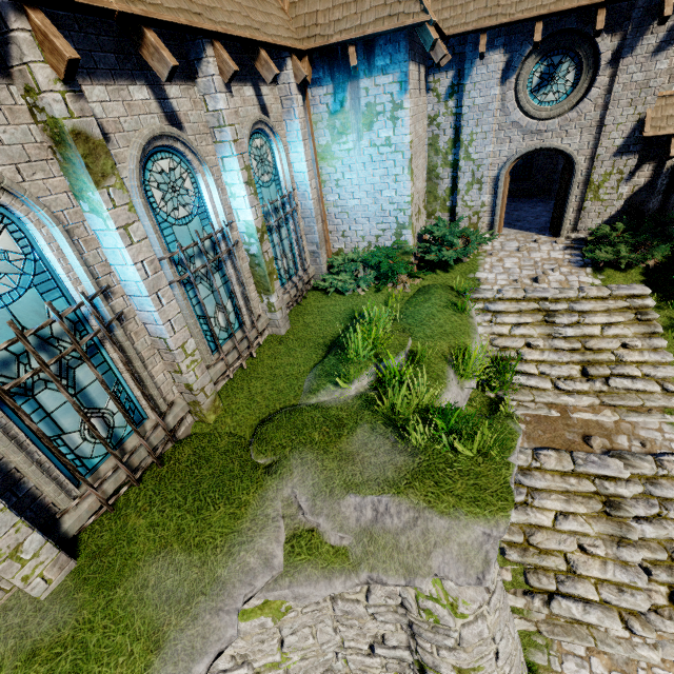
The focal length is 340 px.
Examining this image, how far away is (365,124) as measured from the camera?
29.7 feet

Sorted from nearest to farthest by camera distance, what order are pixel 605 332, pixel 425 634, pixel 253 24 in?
pixel 425 634 → pixel 253 24 → pixel 605 332

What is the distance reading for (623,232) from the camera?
35.4 feet

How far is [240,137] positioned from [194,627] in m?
7.52

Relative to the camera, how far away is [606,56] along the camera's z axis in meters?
8.84

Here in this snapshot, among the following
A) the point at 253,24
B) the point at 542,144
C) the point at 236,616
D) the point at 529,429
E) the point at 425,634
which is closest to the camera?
the point at 236,616

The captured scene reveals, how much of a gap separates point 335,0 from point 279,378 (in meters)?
8.84

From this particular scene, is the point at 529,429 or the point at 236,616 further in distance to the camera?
the point at 529,429

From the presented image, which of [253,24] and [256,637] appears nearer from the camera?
[256,637]

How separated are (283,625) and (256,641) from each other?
18.2 inches

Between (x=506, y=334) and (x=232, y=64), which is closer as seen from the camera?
(x=232, y=64)

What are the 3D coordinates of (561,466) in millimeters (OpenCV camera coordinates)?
(4780, 2742, 7164)

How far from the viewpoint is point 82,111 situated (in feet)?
12.7

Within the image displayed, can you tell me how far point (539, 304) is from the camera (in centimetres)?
934

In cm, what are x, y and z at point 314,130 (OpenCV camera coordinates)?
(-64, -588, 957)

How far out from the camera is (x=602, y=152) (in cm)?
989

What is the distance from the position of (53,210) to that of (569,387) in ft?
34.1

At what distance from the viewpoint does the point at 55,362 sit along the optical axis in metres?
3.99

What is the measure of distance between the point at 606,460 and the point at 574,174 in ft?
27.7

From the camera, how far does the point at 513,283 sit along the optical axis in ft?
32.8

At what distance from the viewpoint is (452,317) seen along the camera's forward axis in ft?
28.0

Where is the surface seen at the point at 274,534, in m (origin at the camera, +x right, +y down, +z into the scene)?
(-0.84, 2.66, 4.53)

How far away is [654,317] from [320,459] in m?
9.27
